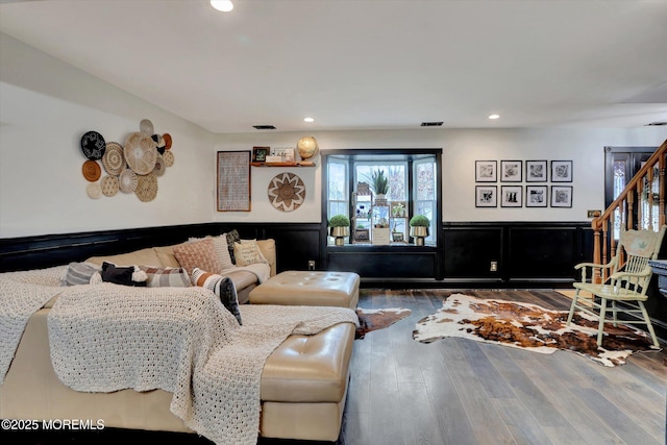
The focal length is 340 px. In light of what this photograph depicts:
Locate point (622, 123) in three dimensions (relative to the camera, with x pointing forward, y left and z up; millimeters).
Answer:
(4621, -3985, 1364)

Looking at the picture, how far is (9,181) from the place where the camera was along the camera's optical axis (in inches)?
91.5

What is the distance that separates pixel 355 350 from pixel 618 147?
5011 millimetres

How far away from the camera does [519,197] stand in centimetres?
499

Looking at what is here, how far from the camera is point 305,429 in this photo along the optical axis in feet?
5.04

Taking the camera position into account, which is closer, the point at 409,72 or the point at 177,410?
the point at 177,410

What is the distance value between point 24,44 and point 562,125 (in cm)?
589

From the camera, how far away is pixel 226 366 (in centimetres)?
151

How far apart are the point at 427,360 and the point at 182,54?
3009mm

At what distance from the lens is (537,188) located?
16.3 feet

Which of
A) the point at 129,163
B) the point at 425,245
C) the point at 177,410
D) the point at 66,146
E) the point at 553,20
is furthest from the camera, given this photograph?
the point at 425,245

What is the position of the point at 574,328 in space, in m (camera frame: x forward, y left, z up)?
(3.28, -2.36, -1.04)

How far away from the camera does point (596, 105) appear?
3.81 m

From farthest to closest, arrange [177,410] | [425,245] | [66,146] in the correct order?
[425,245]
[66,146]
[177,410]

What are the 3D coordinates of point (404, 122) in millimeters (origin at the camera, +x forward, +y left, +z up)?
(4574, -974, 1365)

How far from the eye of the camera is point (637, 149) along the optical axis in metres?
4.93

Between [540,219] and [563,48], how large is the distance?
10.3 ft

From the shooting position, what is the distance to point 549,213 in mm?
4977

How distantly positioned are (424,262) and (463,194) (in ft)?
3.83

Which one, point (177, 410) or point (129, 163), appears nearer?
point (177, 410)

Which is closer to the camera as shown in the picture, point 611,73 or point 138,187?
point 611,73

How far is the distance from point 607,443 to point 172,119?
4795mm

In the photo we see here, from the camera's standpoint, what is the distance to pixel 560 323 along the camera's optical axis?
3.43 meters
